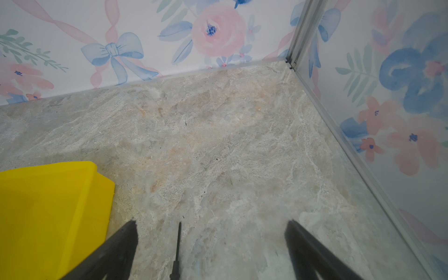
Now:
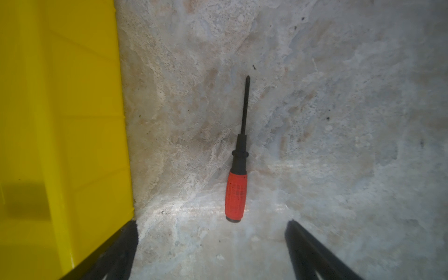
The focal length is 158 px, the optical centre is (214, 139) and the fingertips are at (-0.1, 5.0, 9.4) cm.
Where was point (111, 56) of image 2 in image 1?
[104, 218]
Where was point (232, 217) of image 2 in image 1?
out of view
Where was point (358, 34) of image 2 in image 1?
[229, 197]
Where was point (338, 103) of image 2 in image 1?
[228, 233]
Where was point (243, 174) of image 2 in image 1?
out of view
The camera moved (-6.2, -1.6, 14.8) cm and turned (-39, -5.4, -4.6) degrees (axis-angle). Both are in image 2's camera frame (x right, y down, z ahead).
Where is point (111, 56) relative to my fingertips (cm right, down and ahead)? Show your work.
Same point in image 1: (104, 218)
Lens distortion: small, but non-square pixels can throw off triangulation
Estimated depth ≈ 13.8 cm
Right of the camera ≈ -9.0 cm
Down from the camera ≈ -6.8 cm
From the fingertips = (right, down, depth) − fingertips = (-9.0, -6.8, 13.8) − (-0.1, 5.0, 9.4) = (-8.9, -11.8, 4.4) cm
Between the fingers? no
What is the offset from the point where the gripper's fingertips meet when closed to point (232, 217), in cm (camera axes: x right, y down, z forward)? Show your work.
Same point in image 1: out of view, so can't triangulate
Estimated depth ≈ 14.0 cm
Right of the camera ≈ 1.7 cm
Down from the camera ≈ 6.5 cm
From the fingertips = (right, down, depth) − fingertips = (1.7, 6.5, 14.0) − (-0.1, 5.0, 9.4) = (1.8, 1.5, 4.6) cm
Between the fingers? no
